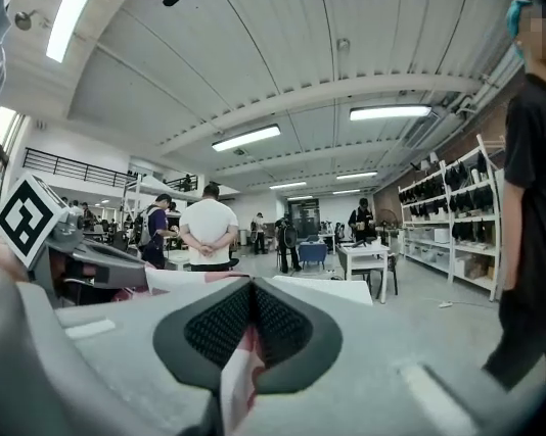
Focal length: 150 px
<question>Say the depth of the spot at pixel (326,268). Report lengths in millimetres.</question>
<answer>3778 millimetres.</answer>
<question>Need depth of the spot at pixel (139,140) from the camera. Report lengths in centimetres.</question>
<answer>I'd estimate 215.8 centimetres.</answer>
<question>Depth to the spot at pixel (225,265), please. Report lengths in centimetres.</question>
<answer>I'd estimate 147.8 centimetres.</answer>
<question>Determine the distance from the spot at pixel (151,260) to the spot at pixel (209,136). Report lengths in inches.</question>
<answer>The distance is about 91.2 inches.</answer>
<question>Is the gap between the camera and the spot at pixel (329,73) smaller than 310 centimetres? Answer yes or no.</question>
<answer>yes</answer>
